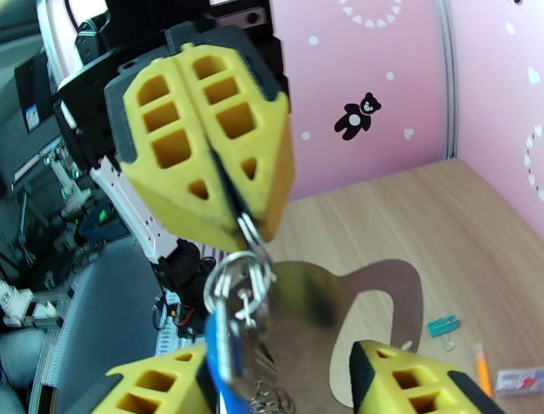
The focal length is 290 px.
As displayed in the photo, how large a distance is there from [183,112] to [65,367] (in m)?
0.735

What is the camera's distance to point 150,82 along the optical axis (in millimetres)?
73

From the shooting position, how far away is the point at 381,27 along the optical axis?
1.934 ft

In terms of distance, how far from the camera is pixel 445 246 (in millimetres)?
508

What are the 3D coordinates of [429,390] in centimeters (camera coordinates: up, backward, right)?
(-4.5, -5.5, 3.8)

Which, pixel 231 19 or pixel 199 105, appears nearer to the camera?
pixel 199 105

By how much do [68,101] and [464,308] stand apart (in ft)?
1.785

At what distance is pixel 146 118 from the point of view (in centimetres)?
7.1

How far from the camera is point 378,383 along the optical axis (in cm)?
6.2

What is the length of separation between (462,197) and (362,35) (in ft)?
1.581

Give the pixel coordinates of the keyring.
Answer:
(239,272)

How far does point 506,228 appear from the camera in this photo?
19.05 inches

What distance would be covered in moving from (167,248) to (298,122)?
0.463m

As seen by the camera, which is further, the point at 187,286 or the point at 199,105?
the point at 187,286

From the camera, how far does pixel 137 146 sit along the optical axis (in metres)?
0.068

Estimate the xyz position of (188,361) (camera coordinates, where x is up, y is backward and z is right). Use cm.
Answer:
(-4.4, -7.4, -2.8)

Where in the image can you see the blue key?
[221,353]

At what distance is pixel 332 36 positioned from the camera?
60.0 centimetres

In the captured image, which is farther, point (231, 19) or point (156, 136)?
point (231, 19)
